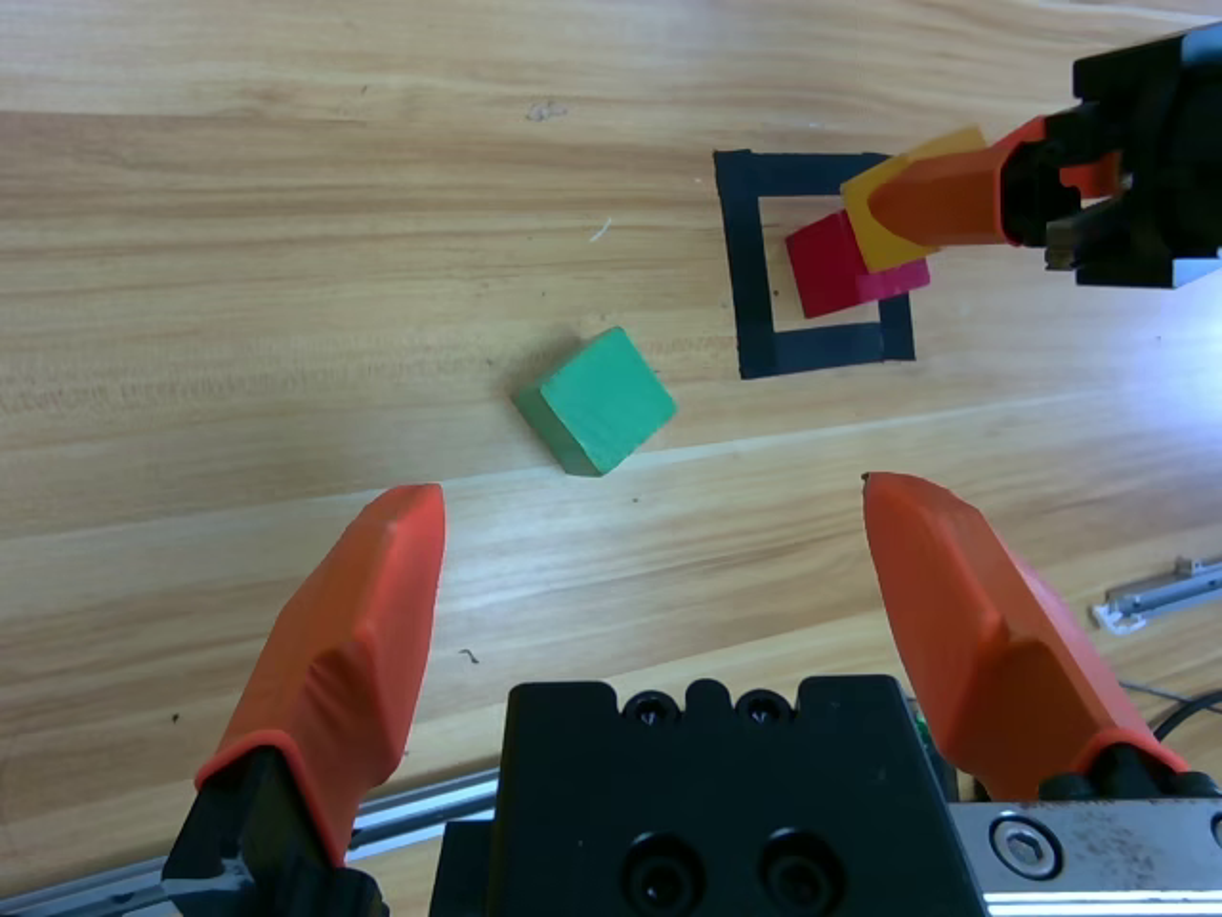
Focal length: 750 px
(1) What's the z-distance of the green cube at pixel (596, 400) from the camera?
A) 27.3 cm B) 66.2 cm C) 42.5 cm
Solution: A) 27.3 cm
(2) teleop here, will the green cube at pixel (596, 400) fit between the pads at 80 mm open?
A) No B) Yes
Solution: B) Yes
